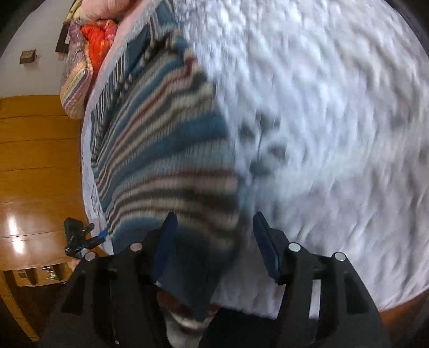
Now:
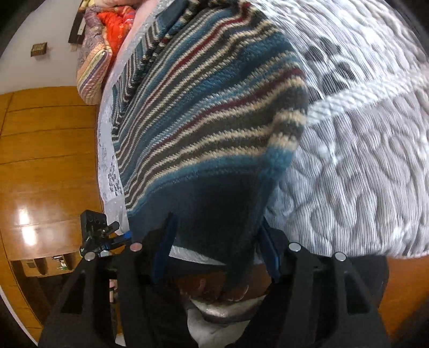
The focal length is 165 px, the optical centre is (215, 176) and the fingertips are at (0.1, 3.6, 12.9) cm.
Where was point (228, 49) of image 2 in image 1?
[170, 117]
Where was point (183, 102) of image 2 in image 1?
[141, 156]
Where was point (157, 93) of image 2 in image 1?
[123, 138]
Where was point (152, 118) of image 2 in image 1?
[121, 161]
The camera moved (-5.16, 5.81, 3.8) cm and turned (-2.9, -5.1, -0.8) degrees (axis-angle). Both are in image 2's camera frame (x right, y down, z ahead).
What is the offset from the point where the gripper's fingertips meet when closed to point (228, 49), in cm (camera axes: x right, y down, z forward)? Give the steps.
Match in image 1: (170, 117)
Lens distortion: too large to triangulate
Depth ≈ 14.6 cm
Right of the camera ≈ 1.5 cm
Down from the camera ≈ -14.5 cm
Offset = (right, down, depth) − fingertips = (1.5, -14.5, 14.6) − (0.1, 3.6, 12.9) = (1.4, -18.1, 1.7) cm
If I closed now, would that point be between the fingertips? no
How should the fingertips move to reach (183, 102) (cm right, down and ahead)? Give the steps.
Match in image 1: (141, 156)
Lens distortion: too large to triangulate
Depth ≈ 21.4 cm
Right of the camera ≈ -4.6 cm
Down from the camera ≈ -10.5 cm
Offset = (right, down, depth) − fingertips = (-4.6, -10.5, 21.4) − (0.1, 3.6, 12.9) = (-4.7, -14.1, 8.5) cm
If I closed now, would that point be between the fingertips? no
